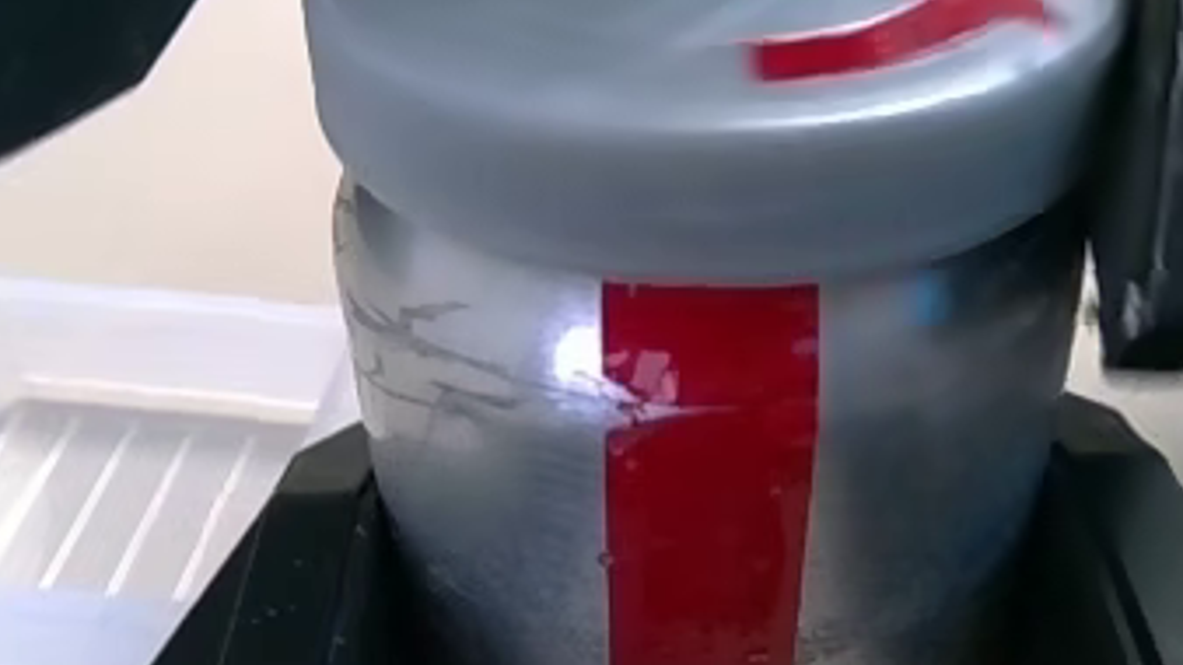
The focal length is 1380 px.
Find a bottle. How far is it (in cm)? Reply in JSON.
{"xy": [701, 558], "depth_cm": 8.7}
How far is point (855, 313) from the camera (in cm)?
7.8
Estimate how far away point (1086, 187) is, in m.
0.084
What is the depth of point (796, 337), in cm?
7.8
